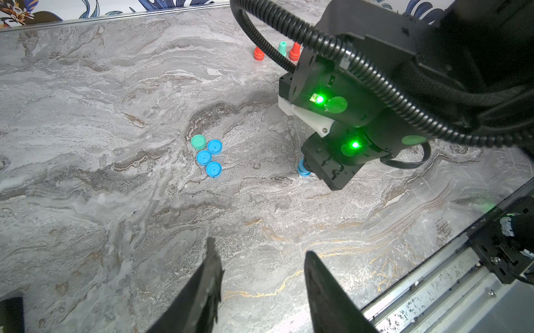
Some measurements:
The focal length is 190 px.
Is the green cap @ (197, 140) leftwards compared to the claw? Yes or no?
yes
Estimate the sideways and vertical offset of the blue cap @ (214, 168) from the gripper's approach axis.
left by 8.4 cm, down by 7.4 cm
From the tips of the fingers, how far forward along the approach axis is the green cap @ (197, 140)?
25.4 cm
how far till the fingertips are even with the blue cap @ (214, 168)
21.7 cm
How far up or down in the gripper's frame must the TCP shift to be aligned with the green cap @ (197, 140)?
down by 4.1 cm
